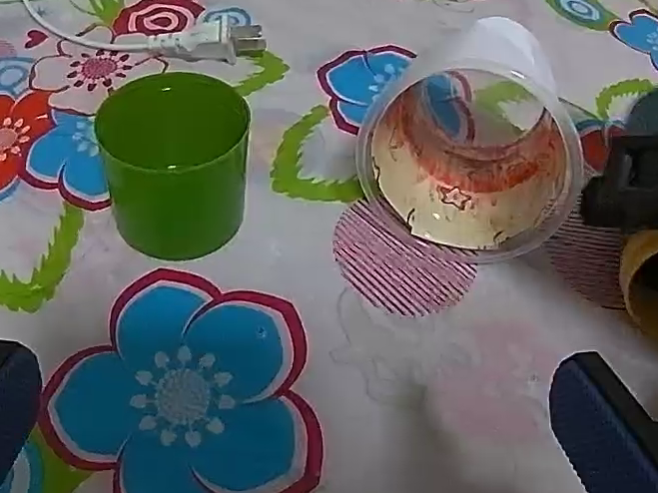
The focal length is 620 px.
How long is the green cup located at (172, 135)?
6.7 centimetres
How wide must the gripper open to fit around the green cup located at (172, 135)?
4.6 centimetres
